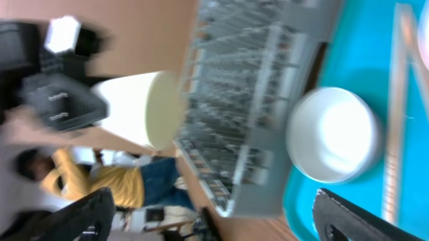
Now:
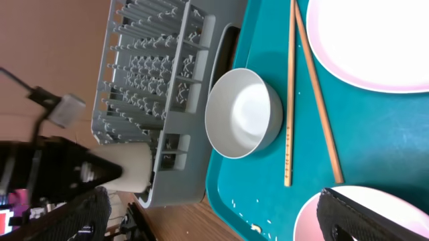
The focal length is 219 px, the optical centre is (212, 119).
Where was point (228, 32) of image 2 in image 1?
[317, 48]
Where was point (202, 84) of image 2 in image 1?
[288, 101]
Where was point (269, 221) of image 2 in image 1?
out of view
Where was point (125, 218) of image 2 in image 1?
[196, 220]
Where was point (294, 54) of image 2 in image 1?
[406, 73]
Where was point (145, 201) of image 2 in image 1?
[223, 210]
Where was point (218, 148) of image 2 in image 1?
[304, 169]
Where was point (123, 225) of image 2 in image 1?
[194, 226]
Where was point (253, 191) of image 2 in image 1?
hidden
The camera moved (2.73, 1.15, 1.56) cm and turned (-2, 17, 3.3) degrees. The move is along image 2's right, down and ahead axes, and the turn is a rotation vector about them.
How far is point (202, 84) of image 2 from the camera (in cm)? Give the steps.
In image 1: (288, 101)
Lens distortion: small
With the camera's turn undone = (288, 101) rotated by (2, -17, -3.3) degrees = (219, 92)
Shift in x = 219 - 202 = 17 px
Pixels from centre = 219 - 212 = 7 px
Depth = (focal length * move right - pixels from centre * move ahead) / shift = (219 * 2.73 - 7 * 1.56) / 17 = (597.87 - 10.92) / 17 = 586.95 / 17 = 34.5 cm
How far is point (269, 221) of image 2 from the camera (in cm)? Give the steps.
In image 1: out of view, so can't triangulate
Depth by eye ~ 28.6 cm
